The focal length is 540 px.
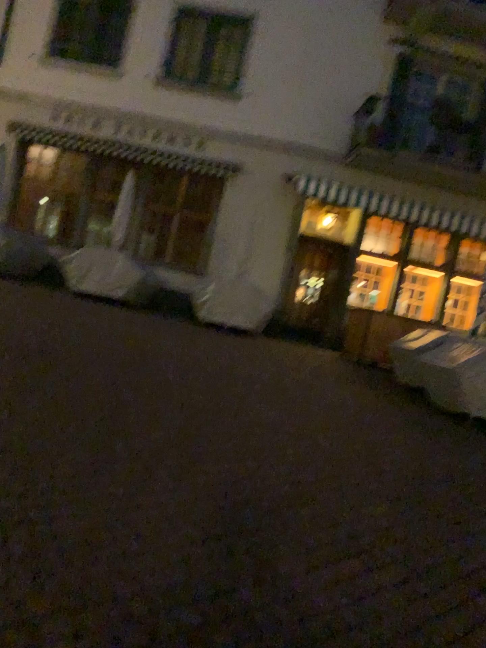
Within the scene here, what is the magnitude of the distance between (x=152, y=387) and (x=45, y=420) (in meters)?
1.11

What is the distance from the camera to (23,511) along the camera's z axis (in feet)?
7.43

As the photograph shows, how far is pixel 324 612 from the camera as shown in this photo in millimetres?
2098

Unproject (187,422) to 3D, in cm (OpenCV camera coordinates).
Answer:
(-39, 75, 382)

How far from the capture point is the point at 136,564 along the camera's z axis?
2.14 metres

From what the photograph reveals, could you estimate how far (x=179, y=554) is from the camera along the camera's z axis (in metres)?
2.26

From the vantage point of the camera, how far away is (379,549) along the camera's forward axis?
2740 millimetres

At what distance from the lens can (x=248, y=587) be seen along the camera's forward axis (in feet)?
6.91

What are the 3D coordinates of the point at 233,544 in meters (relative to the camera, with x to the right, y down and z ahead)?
(-0.04, 1.02, 2.43)

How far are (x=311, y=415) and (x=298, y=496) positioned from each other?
56.2 inches

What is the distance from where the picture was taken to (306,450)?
3.76 metres

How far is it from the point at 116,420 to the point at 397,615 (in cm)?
198

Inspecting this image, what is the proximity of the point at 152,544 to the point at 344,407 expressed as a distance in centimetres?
294

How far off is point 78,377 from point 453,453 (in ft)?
9.80

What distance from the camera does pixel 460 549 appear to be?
2.81 metres

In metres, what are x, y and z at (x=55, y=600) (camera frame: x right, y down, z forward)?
(-0.63, 0.96, 1.83)

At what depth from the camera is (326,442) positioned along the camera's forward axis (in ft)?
12.9
